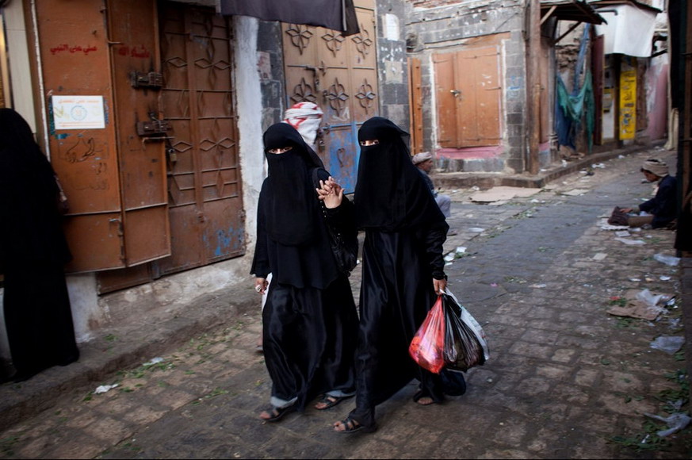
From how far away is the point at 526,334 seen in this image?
15.3ft

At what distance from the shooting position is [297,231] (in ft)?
11.3

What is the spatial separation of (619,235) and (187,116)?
5592 millimetres

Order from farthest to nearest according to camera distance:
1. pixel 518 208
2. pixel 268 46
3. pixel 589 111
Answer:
1. pixel 589 111
2. pixel 518 208
3. pixel 268 46

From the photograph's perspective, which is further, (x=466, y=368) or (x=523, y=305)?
(x=523, y=305)

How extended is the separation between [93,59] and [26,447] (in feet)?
9.05

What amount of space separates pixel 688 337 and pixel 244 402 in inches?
110

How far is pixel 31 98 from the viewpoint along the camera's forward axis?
4.38m

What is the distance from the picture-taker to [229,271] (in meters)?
6.02

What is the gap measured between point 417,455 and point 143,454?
1.47m

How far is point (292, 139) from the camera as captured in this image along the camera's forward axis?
3.43 m

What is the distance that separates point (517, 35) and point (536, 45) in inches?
18.2

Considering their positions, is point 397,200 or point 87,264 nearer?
point 397,200

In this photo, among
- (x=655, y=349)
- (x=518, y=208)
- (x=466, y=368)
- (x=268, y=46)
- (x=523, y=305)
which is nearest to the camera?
(x=466, y=368)

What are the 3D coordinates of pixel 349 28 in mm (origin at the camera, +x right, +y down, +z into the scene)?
(40, -2032, 6113)

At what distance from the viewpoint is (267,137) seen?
3.47m

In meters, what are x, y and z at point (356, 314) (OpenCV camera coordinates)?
(0.07, 0.53, 3.83)

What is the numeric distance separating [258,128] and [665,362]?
418cm

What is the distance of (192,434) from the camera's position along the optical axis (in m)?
3.45

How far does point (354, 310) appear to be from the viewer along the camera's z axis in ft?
12.5

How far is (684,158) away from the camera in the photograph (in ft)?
18.9

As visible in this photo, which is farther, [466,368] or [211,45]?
[211,45]

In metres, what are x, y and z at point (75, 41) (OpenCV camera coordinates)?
(-2.00, -1.39, 4.50)
